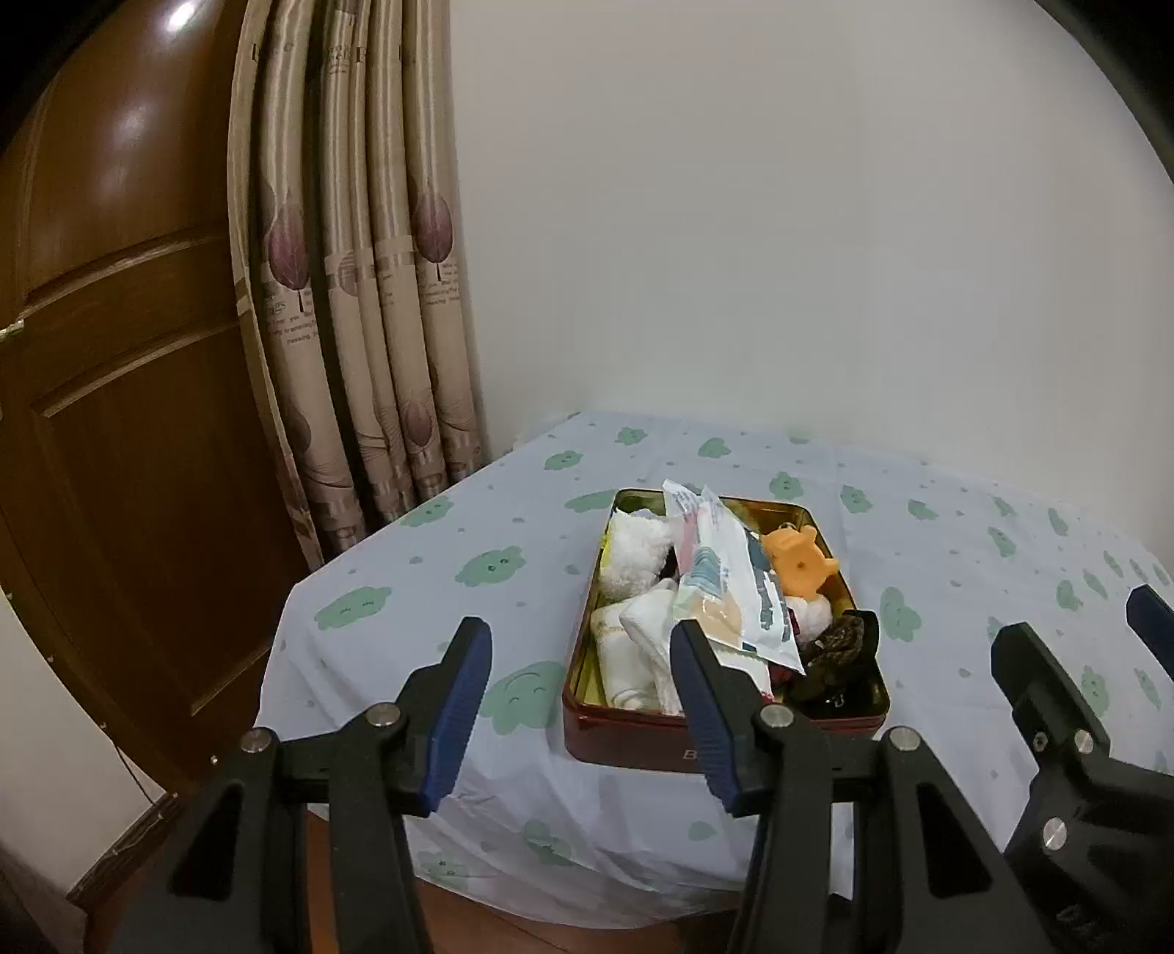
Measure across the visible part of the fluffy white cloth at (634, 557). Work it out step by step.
Physical size ≈ 4.2 cm
Opposite edges: (602, 552), (664, 562)
Size in the image = √((664 − 602)² + (562 − 552)²) = 63 px
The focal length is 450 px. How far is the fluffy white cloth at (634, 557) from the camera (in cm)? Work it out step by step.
Depth = focal length × physical size ÷ size in the image = 450 × 4.2 ÷ 63 = 30.0 cm
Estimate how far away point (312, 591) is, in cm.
35.5
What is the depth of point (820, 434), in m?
0.619
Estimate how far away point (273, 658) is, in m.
0.325
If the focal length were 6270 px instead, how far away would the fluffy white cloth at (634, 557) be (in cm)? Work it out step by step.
Depth = focal length × physical size ÷ size in the image = 6270 × 4.2 ÷ 63 = 418.0 cm
